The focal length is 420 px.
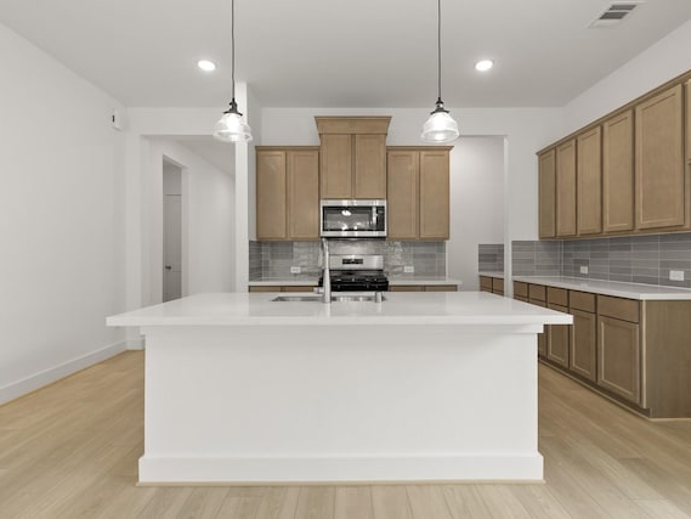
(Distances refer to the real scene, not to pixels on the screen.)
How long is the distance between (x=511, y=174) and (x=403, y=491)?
13.7 feet

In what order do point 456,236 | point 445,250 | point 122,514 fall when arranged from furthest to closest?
point 456,236 → point 445,250 → point 122,514

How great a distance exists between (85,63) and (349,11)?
8.89ft

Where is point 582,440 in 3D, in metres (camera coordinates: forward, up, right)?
(2.66, -1.15, 1.51)

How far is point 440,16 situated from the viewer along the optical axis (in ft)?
10.5

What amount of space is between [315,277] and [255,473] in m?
3.18

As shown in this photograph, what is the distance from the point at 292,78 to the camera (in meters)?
4.34

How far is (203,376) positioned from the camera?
225cm

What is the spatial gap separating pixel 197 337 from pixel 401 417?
1157 millimetres

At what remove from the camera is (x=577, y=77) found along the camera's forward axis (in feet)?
14.1

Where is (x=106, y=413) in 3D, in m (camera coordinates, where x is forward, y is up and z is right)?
(3.24, -1.16, -1.79)

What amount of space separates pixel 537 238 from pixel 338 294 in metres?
3.27

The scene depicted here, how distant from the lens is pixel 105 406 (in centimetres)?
339

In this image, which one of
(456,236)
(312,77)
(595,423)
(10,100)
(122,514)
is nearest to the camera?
(122,514)

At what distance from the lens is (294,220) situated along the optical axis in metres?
4.98

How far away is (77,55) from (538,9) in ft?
13.1

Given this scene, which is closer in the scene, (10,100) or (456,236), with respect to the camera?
(10,100)

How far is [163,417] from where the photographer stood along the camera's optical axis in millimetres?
2260

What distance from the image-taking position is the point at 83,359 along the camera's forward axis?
4465 millimetres

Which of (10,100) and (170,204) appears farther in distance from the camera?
(170,204)

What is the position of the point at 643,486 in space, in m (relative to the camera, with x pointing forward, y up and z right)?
(2.12, -1.16, 1.52)

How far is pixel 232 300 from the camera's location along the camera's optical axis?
8.71 feet

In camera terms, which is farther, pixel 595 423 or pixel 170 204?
pixel 170 204
